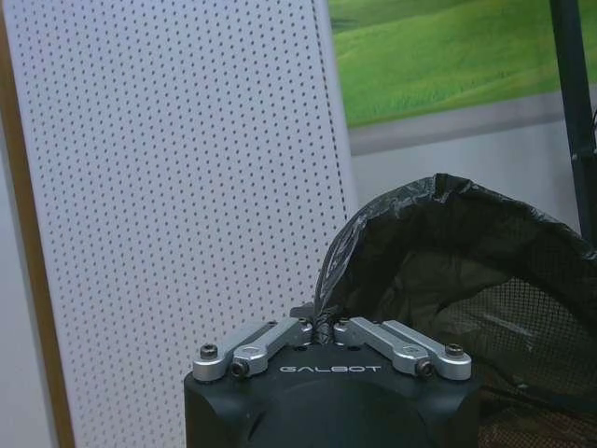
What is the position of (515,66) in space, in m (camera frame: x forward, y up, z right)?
(1.038, 0.471, 0.619)

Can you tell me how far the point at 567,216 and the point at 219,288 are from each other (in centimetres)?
100.9

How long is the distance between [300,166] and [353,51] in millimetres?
675

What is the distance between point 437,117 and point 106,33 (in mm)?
859

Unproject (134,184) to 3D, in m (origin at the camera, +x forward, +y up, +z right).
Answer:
(0.609, 0.078, -0.275)

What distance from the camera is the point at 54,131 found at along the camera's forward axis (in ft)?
2.019

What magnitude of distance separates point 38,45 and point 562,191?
4.208 feet

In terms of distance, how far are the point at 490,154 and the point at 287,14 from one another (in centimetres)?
75.5

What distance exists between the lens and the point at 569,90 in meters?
0.908

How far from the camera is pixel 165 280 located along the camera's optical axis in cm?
61.0

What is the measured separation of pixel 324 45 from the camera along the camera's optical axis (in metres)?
0.582

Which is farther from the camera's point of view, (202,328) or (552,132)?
(552,132)

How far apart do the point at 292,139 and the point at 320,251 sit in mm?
183

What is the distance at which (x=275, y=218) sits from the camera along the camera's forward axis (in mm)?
588

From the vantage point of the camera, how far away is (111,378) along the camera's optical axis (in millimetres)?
627

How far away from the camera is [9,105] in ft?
2.172

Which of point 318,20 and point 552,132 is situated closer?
point 318,20

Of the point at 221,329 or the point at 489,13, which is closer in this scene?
the point at 221,329

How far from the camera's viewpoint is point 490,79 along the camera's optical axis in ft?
3.432

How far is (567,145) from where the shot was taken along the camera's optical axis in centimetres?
103.6

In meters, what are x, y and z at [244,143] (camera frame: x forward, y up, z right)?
(0.588, 0.141, -0.088)
